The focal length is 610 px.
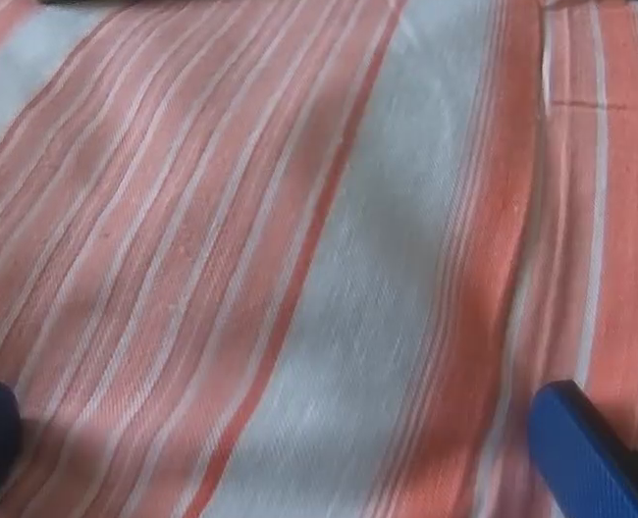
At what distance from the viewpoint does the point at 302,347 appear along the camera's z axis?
0.344 feet

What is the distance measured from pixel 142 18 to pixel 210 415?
120 millimetres

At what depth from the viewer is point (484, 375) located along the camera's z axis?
4.00 inches

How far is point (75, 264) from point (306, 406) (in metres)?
0.053

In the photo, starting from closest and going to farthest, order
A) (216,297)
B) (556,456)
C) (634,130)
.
(556,456), (216,297), (634,130)

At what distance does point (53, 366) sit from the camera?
0.100 metres

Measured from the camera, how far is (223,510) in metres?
0.088

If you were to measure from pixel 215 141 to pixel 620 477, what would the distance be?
104mm

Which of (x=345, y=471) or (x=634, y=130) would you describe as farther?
(x=634, y=130)

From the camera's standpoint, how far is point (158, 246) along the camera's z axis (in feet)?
0.380

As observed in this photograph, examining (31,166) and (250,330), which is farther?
(31,166)

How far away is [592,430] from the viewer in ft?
0.275

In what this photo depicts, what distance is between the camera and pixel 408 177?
12.7cm

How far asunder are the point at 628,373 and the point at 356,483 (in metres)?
0.054

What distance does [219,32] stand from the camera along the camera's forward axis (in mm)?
157

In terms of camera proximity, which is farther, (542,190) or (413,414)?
(542,190)

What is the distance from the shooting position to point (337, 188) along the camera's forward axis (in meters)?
0.125

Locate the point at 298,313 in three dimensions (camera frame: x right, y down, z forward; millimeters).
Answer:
(-4, 10, 108)

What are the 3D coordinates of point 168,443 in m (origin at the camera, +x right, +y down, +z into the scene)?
(-0.024, 0.031, 0.094)

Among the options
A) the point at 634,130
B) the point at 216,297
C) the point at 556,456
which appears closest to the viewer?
the point at 556,456

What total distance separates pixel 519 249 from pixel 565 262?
0.010 m

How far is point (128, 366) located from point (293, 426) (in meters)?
0.031

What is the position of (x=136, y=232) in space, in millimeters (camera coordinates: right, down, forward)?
(-36, -5, 118)
